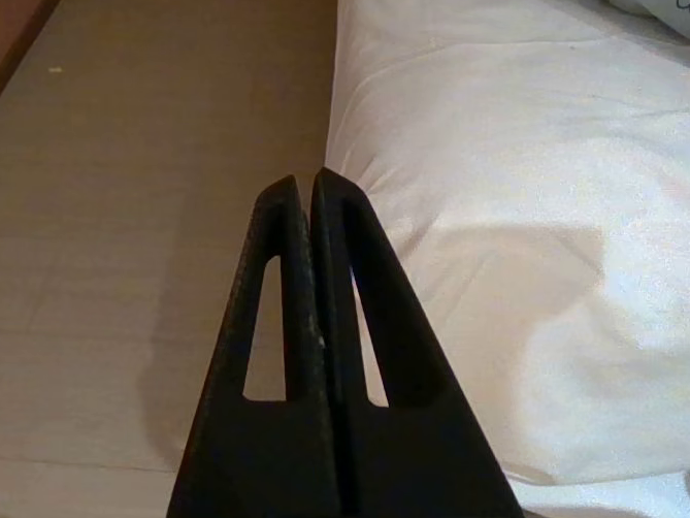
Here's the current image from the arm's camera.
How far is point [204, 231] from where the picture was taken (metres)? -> 1.090 meters
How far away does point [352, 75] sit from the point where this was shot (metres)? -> 0.538 meters
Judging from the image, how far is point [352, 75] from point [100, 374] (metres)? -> 0.594 meters
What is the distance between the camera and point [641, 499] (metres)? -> 0.524 meters
